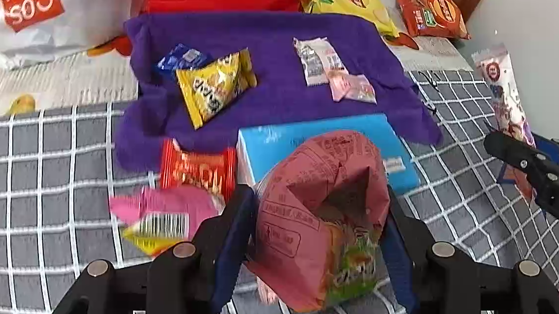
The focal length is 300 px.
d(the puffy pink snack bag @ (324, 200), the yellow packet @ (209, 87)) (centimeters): 23.2
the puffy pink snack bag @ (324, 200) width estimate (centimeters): 4.2
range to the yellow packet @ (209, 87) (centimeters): 29.4
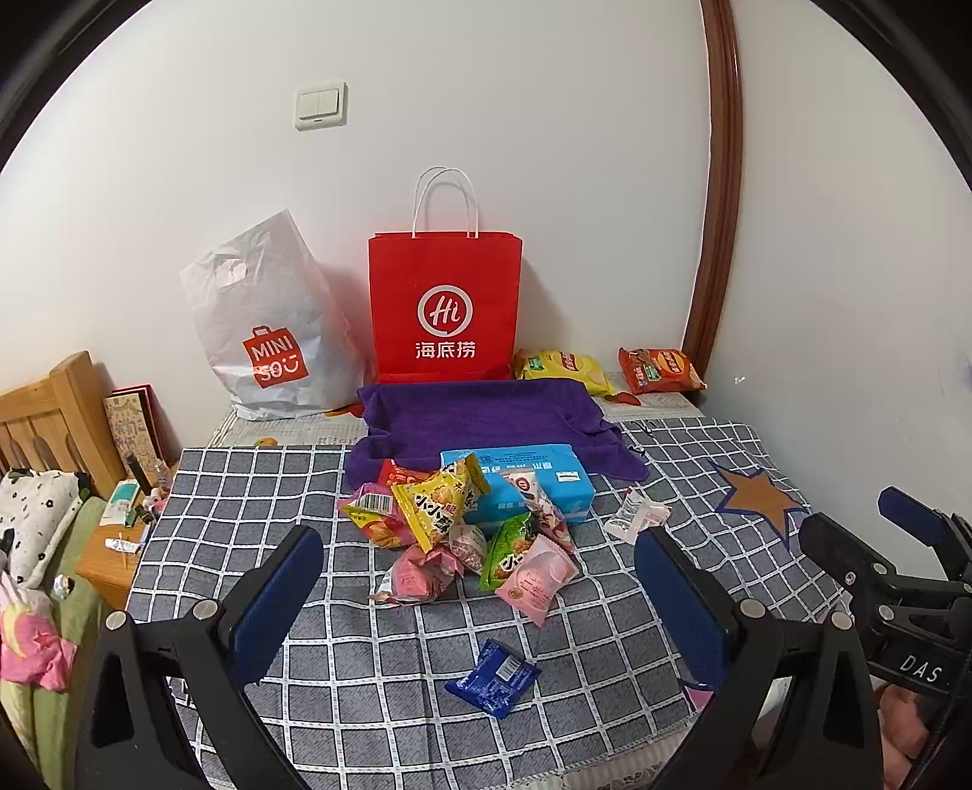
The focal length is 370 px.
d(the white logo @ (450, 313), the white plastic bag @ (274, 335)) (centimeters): 27.0
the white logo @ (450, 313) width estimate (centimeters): 8.4
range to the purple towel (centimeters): 56.2
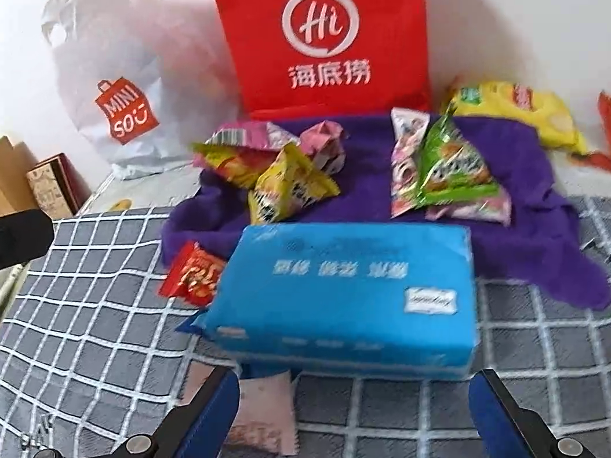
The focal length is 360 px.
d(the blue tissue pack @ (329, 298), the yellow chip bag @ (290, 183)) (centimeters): 14.5
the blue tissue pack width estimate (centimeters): 9.5
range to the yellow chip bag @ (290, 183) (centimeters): 29.8
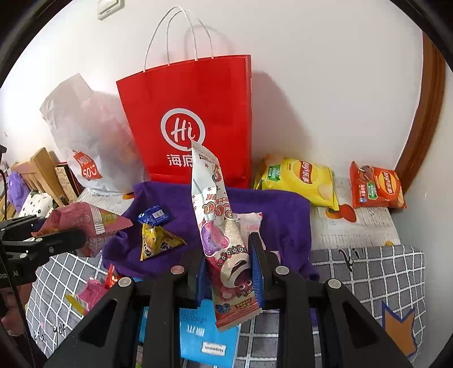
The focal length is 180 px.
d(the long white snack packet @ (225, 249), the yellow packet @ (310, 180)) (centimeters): 31.0
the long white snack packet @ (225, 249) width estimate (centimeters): 2.3
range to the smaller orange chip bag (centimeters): 31.6
